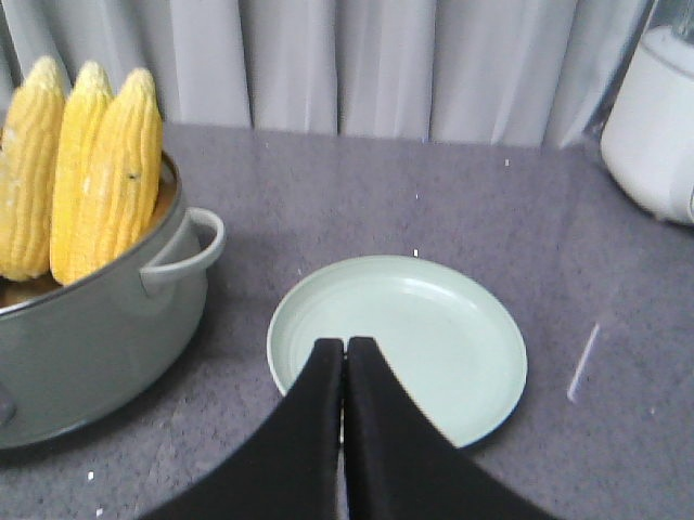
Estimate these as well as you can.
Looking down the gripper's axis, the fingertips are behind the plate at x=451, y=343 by 275 millimeters.
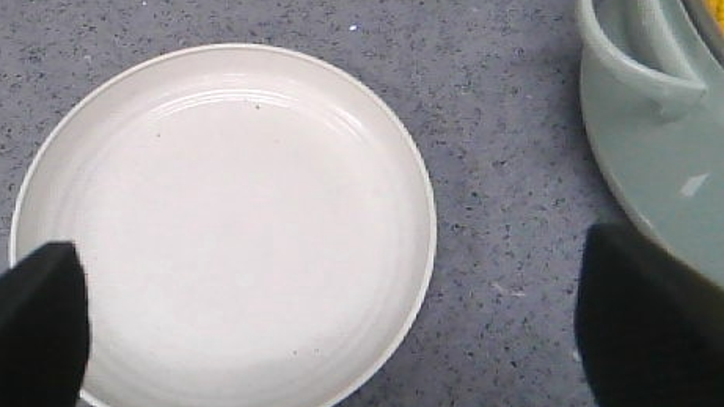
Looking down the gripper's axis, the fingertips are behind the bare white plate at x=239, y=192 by 242 millimeters.
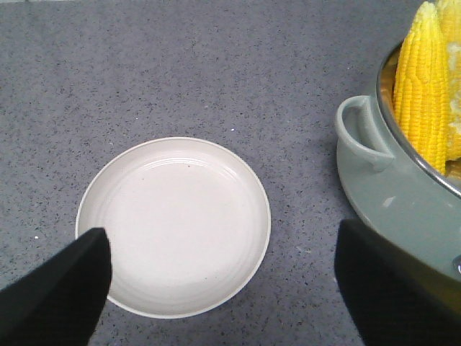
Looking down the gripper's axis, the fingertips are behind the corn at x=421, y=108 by 210 millimeters.
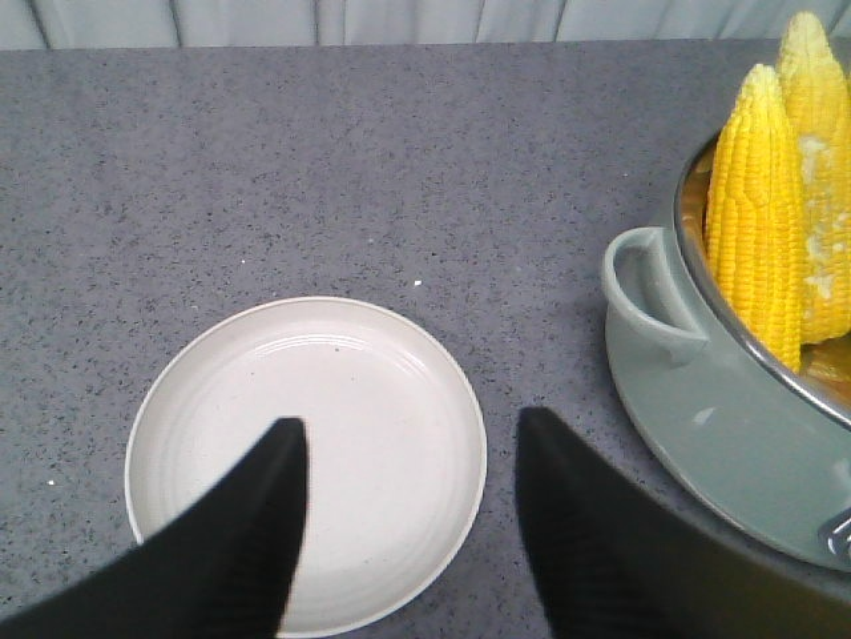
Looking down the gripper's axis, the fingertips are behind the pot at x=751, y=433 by 156 millimeters.
